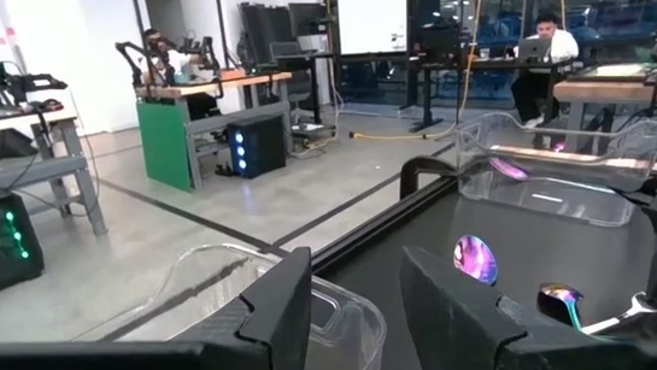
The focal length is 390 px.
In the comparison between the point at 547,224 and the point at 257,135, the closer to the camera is the point at 547,224.
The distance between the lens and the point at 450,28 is 3.58 m.
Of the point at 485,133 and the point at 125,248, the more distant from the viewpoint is the point at 125,248.
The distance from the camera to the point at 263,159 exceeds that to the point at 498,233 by 2.70 m.
